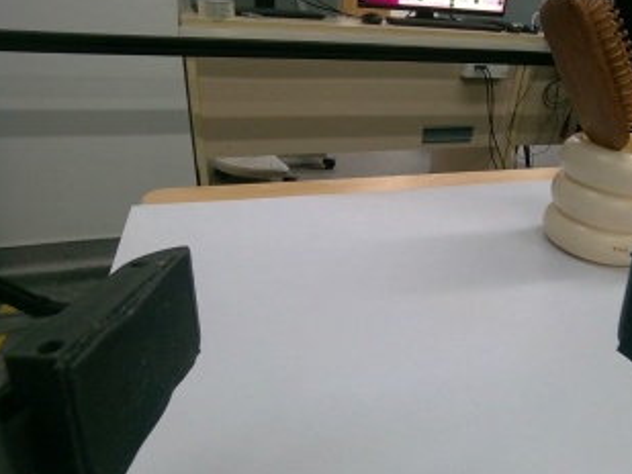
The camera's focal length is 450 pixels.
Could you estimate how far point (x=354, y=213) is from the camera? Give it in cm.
It's about 44.8 cm away.

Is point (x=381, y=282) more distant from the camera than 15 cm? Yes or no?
yes

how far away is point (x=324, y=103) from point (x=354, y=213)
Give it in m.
It's about 1.145 m.

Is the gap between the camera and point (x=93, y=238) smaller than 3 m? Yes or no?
yes

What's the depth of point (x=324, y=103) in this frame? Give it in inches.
It's about 59.4 in away.

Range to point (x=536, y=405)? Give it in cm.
The depth is 23.3 cm.

